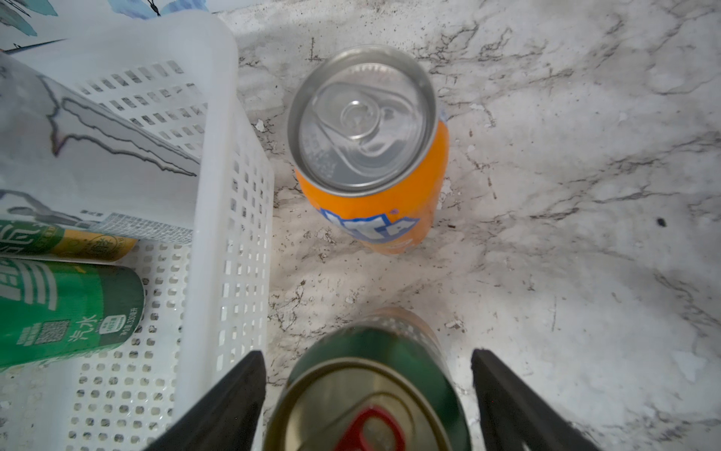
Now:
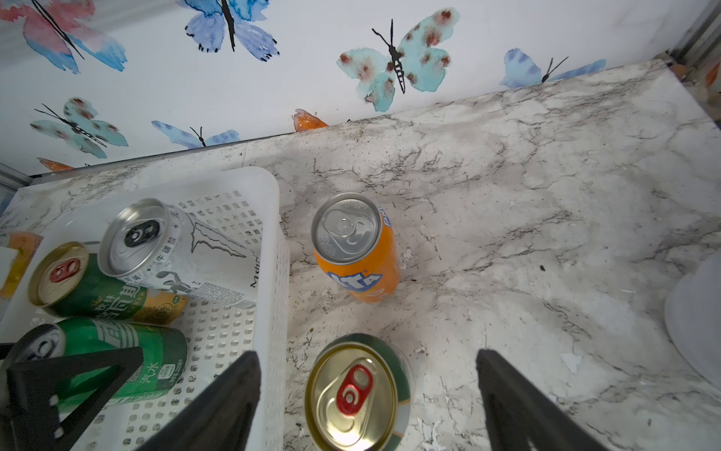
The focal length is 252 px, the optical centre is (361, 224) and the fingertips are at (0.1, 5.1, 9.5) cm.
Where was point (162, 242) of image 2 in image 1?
out of view
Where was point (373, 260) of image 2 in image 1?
[409, 192]
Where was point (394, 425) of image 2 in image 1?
out of view
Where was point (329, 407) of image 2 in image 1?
out of view
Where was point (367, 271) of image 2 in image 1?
[397, 212]
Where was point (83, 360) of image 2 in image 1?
out of view
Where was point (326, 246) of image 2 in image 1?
[316, 157]
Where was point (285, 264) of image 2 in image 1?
[266, 191]
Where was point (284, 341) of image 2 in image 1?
[263, 299]
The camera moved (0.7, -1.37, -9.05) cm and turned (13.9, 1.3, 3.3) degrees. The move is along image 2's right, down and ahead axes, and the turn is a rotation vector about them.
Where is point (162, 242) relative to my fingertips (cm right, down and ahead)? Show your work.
Same point in image 1: out of view, so can't triangulate
Depth by eye ≈ 16.8 cm
Right of the camera ≈ -13.4 cm
Down from the camera ≈ 1.1 cm
Offset = (right, down, depth) - fingertips = (-13.4, 1.1, 16.8) - (0.1, 5.1, 9.5) = (-13.5, -4.0, 7.3) cm
Would closing now pinch that exact spot? no
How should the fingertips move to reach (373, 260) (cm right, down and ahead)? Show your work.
Same point in image 1: (409, 192)
Lens distortion: small
Corrected for the turn = (409, 192) rotated by (-13.9, -1.3, -3.3) degrees = (403, 251)
Parallax in x = 403 - 373 = 30 px
Pixels from centre = 403 - 361 = 42 px
Depth = (focal length * move right - pixels from centre * move ahead) / parallax = (252 * 0.7 - 42 * (-9.05)) / 30 = (176.4 - (-380.1)) / 30 = 556.5 / 30 = 18.6 cm
Right of the camera ≈ 0.8 cm
Down from the camera ≈ 2.5 cm
Offset = (right, down, depth) - fingertips = (0.8, 2.5, 18.6) - (0.1, 5.1, 9.5) = (0.7, -2.6, 9.1) cm
Would closing now pinch that exact spot? no
